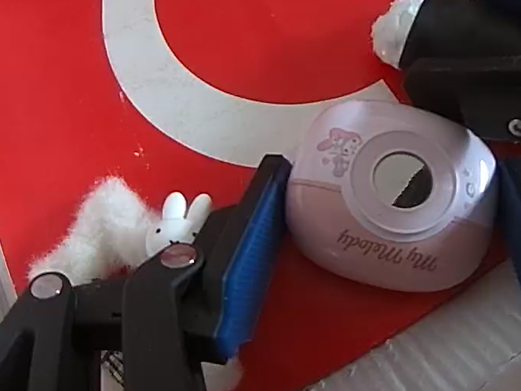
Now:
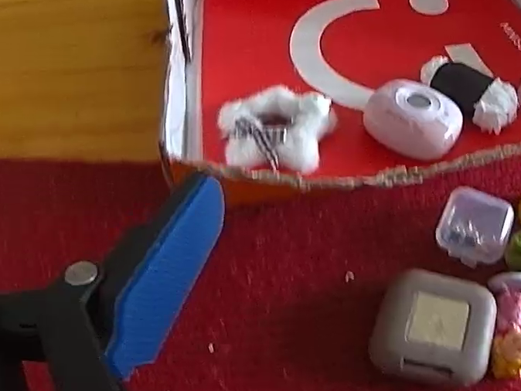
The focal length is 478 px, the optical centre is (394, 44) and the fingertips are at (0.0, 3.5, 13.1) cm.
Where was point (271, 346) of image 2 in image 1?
out of view
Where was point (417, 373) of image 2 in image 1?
out of view
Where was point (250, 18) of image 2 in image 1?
out of view
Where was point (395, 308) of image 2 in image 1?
out of view
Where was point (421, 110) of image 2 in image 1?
[419, 215]
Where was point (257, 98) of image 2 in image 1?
[73, 240]
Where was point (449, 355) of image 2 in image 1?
out of view
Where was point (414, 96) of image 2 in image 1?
[394, 171]
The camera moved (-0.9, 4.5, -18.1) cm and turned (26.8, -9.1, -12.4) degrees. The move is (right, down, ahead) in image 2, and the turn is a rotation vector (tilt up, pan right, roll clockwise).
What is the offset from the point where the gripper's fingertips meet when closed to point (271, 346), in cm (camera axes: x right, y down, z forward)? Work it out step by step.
Same point in image 1: out of view, so can't triangulate
Estimated depth ~ 17.0 cm
Right of the camera ~ -5.3 cm
Down from the camera ~ 13.0 cm
From the fingertips = (right, down, depth) - fingertips = (-5.3, 13.0, 17.0) - (0.0, 3.5, 13.1) = (-5.3, 9.5, 3.9) cm
Between the fingers? no
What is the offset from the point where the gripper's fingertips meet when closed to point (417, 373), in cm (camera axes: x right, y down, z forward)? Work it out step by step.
Same point in image 1: out of view, so can't triangulate
Estimated depth ~ 15.8 cm
Right of the camera ~ 0.9 cm
Down from the camera ~ 13.2 cm
From the fingertips = (right, down, depth) - fingertips = (0.9, 13.2, 15.8) - (0.0, 3.5, 13.1) = (0.9, 9.7, 2.7) cm
Between the fingers? no
